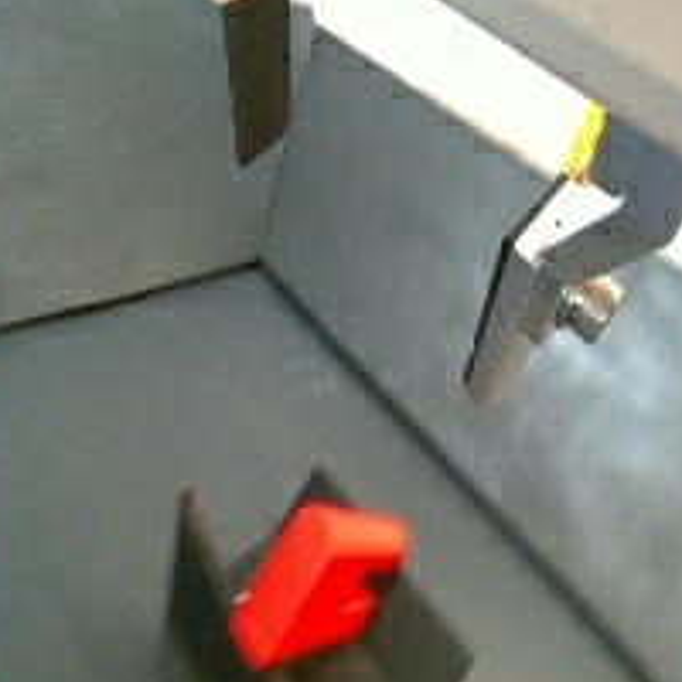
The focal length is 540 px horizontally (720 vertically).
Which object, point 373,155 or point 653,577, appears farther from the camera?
point 373,155

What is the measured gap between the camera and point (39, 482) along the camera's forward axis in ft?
0.999

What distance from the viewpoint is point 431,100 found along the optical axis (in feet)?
1.722

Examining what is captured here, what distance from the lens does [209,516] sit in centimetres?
32.6

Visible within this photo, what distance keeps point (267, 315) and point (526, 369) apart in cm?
22.4

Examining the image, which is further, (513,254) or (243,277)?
(243,277)

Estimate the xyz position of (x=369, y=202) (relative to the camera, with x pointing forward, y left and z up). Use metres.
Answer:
(0.506, -0.027, 0.098)

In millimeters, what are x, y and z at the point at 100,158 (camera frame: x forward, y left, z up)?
(421, 192, 109)

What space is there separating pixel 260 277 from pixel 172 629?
29.6 centimetres

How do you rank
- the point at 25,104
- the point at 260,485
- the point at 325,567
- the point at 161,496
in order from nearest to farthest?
the point at 325,567 → the point at 161,496 → the point at 260,485 → the point at 25,104

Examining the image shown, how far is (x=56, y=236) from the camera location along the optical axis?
394 millimetres

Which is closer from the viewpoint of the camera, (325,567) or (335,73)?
(325,567)

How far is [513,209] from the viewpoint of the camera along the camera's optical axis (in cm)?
46.3

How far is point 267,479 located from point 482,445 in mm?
166

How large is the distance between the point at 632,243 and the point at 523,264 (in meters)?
0.018

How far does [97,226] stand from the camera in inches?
16.34

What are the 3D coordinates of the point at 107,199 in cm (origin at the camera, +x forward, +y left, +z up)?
(42.3, 18.7, 8.5)

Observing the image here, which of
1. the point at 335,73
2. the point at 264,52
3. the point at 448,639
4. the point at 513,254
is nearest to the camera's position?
the point at 513,254

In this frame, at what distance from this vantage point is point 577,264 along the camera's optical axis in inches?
3.83

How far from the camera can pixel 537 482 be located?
1.281 feet

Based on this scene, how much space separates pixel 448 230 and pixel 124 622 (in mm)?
343

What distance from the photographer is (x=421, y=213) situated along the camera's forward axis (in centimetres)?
48.8
